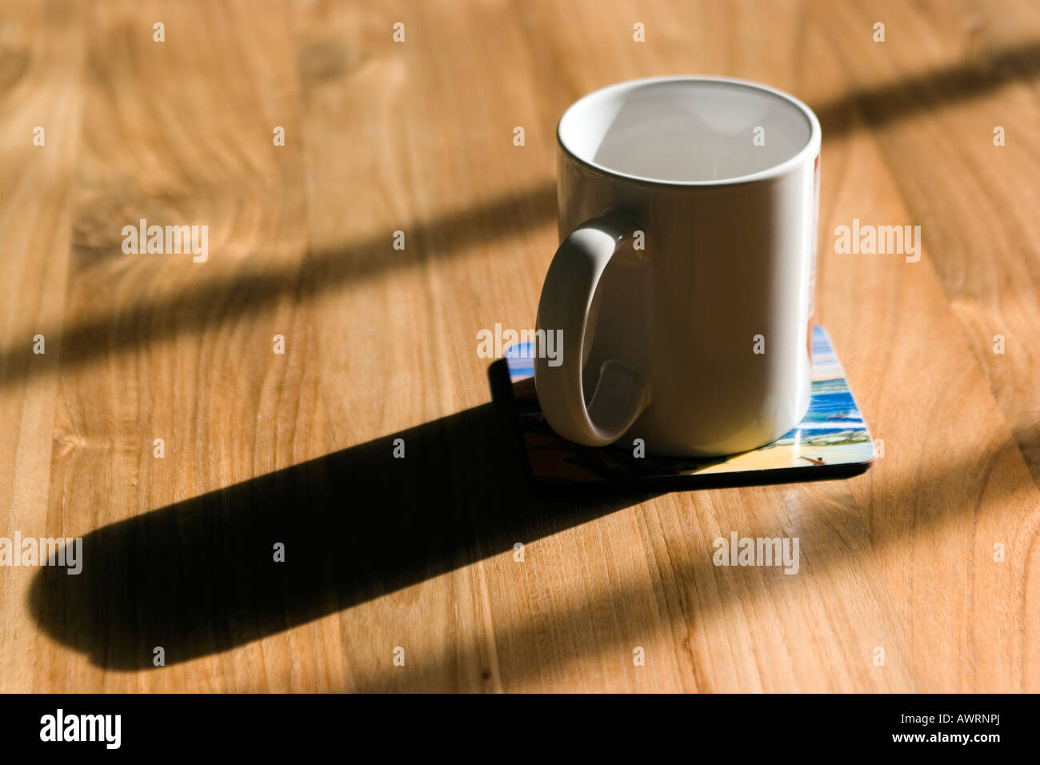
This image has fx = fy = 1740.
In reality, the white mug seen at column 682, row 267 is 0.079 metres wide.
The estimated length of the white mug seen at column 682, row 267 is 0.116 metres.
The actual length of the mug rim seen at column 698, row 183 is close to 0.080 metres.
